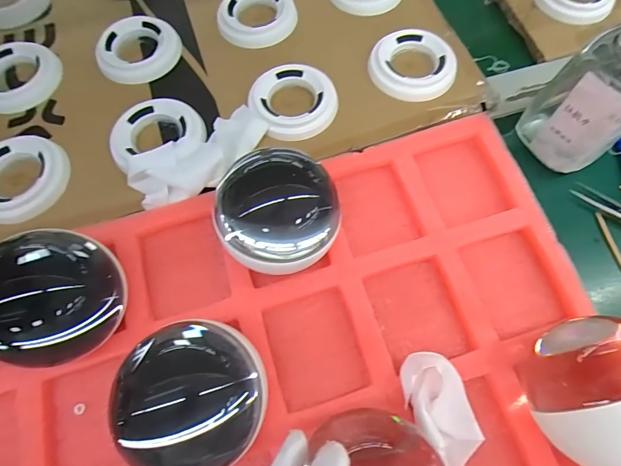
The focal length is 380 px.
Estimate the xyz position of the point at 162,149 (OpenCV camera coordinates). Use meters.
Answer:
(-0.111, -0.063, 0.283)

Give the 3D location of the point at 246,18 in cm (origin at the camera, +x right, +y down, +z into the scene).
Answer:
(-5.9, -19.7, 34.5)

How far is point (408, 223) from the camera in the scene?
0.270 meters

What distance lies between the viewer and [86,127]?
31.6 centimetres

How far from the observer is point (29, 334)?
0.198 metres

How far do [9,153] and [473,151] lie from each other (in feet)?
1.177

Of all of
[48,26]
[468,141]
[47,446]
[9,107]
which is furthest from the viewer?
[48,26]

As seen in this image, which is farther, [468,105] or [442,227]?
[468,105]

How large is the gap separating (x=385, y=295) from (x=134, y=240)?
0.585 feet

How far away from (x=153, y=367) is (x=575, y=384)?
0.214 meters

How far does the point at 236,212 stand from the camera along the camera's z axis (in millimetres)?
214

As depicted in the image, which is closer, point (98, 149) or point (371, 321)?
point (371, 321)

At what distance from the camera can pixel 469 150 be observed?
28.0 cm

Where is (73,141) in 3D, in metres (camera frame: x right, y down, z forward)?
(-0.195, -0.075, 0.309)

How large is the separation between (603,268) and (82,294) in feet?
1.161

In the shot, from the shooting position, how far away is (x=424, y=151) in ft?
0.922

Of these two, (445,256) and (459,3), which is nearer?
(445,256)

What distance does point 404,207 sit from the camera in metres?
0.273

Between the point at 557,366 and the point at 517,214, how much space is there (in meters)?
0.106

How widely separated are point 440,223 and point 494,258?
0.141 ft

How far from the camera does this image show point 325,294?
0.255m

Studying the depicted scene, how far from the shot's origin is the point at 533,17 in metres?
0.352

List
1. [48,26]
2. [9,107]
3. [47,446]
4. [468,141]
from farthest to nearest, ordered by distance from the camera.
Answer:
[48,26] → [9,107] → [468,141] → [47,446]
